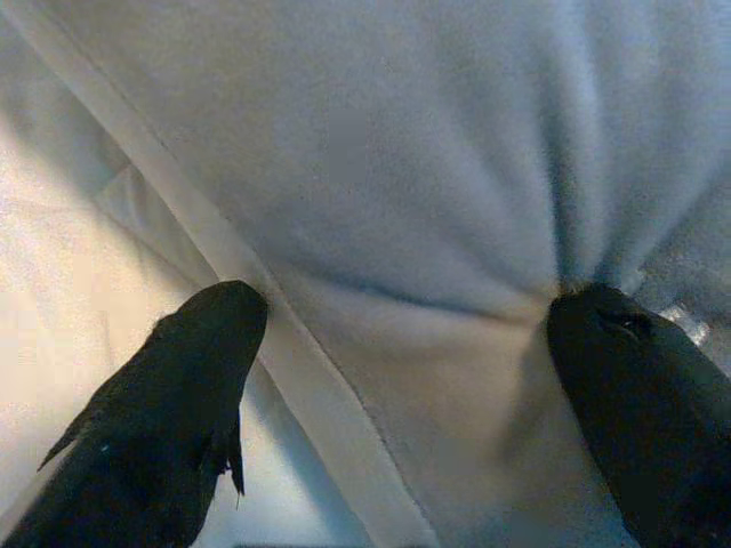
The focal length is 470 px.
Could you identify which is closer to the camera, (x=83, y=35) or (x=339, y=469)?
(x=83, y=35)

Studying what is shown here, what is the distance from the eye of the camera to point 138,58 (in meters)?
0.08

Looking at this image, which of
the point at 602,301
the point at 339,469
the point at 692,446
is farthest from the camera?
the point at 339,469

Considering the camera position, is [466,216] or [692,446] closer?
[692,446]

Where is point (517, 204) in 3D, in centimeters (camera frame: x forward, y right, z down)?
(8.5, 2.7, -1.3)

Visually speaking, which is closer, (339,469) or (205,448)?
(205,448)

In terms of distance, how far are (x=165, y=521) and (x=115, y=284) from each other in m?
0.12

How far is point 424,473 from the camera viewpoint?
98 millimetres

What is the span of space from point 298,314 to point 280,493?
84mm

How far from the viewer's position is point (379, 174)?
7.9 cm

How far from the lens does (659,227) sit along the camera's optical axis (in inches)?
3.41

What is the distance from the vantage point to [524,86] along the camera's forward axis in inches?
2.98

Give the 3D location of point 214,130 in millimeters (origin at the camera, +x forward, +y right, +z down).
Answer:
(78, -26, -24)

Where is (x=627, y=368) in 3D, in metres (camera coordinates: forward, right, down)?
(0.073, 0.040, 0.015)

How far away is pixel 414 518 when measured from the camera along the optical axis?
0.10 metres

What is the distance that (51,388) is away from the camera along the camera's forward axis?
0.461 ft

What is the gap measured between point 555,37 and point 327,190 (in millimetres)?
44

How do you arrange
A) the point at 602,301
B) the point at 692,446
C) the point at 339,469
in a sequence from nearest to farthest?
the point at 692,446 → the point at 602,301 → the point at 339,469

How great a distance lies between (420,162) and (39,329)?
0.14 meters

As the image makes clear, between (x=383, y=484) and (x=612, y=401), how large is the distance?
53 mm

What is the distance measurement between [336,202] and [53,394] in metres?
0.12

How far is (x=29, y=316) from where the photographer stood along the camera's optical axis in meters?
0.14

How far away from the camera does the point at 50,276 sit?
5.98 inches
